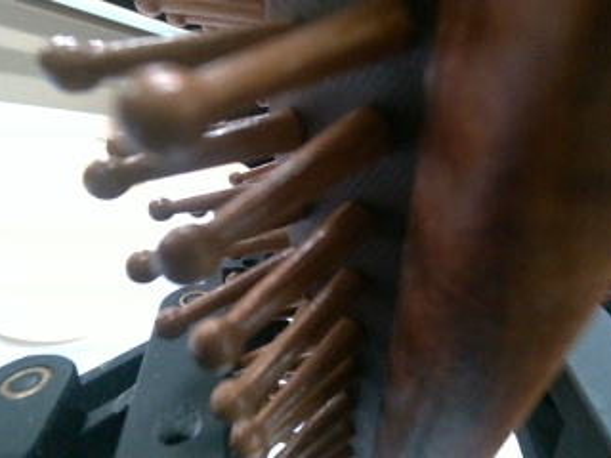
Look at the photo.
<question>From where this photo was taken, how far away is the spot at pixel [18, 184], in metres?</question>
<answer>0.20 metres</answer>
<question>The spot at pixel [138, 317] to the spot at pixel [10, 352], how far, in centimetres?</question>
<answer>8 centimetres</answer>
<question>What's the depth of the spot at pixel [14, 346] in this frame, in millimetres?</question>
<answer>235 millimetres</answer>
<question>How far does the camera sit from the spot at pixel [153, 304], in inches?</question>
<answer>12 inches</answer>
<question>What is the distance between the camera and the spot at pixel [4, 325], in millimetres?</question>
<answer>231 millimetres</answer>
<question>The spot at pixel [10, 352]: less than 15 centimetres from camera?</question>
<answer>no</answer>
